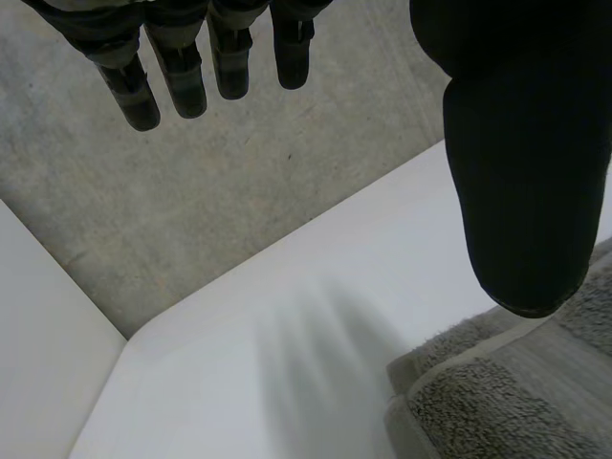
Locate the floor with one point.
(191, 210)

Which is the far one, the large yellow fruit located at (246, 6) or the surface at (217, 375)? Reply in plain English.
I can't spot any large yellow fruit.

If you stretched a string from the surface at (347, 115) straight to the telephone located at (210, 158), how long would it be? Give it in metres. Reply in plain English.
This photo doesn't show any telephone.

